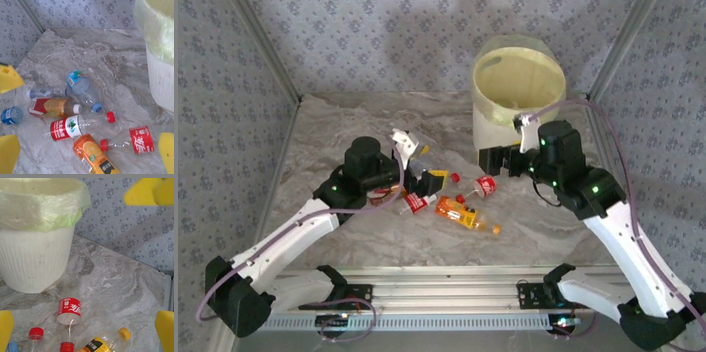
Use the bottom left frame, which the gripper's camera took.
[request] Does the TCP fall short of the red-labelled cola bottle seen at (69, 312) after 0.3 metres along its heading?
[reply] nope
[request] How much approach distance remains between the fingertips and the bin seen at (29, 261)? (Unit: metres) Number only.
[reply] 0.246
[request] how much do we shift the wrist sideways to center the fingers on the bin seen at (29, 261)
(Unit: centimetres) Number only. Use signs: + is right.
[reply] -13.1
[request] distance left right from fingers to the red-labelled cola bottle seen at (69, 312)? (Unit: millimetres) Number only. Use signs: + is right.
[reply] -33
